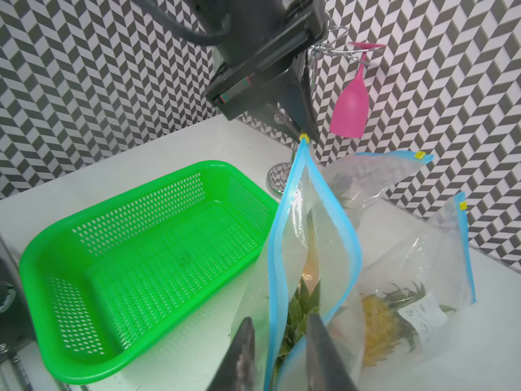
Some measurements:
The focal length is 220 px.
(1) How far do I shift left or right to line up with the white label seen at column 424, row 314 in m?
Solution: 0.213 right
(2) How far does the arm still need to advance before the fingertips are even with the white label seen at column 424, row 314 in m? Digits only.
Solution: 0.143
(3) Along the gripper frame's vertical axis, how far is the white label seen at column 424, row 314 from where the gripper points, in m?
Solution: 0.172 down
